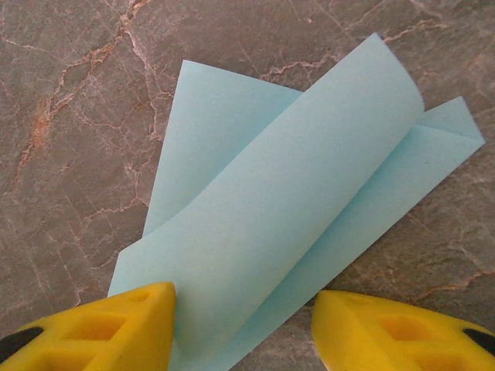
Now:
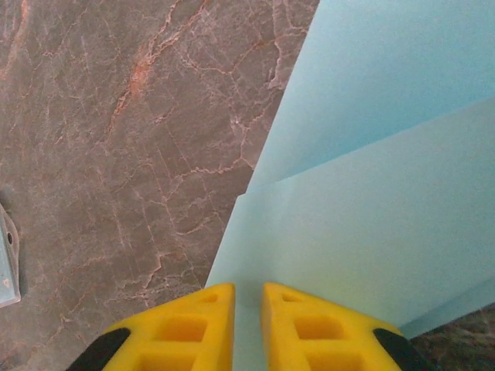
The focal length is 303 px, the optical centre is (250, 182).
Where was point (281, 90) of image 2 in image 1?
[160, 141]
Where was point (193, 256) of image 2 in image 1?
[108, 287]
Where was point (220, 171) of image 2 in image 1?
[121, 209]
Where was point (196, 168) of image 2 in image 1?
[102, 209]
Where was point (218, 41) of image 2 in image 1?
[106, 101]
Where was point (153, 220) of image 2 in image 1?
[68, 260]
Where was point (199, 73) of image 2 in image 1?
[93, 128]
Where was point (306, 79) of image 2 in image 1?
[177, 133]
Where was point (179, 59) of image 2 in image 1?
[75, 116]
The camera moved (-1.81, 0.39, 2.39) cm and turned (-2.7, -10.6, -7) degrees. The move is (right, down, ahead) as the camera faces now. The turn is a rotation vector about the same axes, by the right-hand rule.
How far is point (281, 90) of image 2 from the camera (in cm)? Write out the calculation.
Match in image 1: (160, 141)
Lens distortion: small
With the camera's turn undone = (160, 141) rotated by (2.7, 10.6, 7) degrees = (224, 121)
Disparity in x = 224 - 281 = -57 px
Pixels from centre = 224 - 250 = -26 px
Depth = (focal length * move right - pixels from centre * move ahead) / disparity = (303 * (-1.81) - (-26) * 2.39) / (-57) = (-548.43 - (-62.14)) / (-57) = -486.29 / (-57) = 8.5 cm
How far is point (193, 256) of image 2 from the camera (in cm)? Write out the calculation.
Match in image 1: (108, 287)
Lens distortion: small
With the camera's turn undone = (108, 287) rotated by (2.7, 10.6, 7) degrees = (163, 252)
Disparity in x = 163 - 193 = -30 px
Pixels from centre = 163 - 250 = -87 px
Depth = (focal length * move right - pixels from centre * move ahead) / disparity = (303 * (-1.81) - (-87) * 2.39) / (-30) = (-548.43 - (-207.93)) / (-30) = -340.5 / (-30) = 11.3 cm
